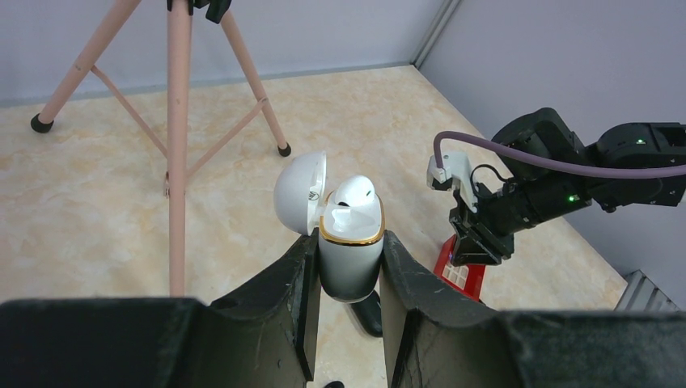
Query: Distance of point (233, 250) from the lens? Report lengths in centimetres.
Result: approx. 43.9 cm
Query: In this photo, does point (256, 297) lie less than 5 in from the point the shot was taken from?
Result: yes
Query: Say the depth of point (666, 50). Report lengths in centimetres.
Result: approx. 61.8 cm
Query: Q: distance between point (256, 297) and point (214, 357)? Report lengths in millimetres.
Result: approx. 38 mm
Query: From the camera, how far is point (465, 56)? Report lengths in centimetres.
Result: approx. 89.2 cm
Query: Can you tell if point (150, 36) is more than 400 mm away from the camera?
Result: yes
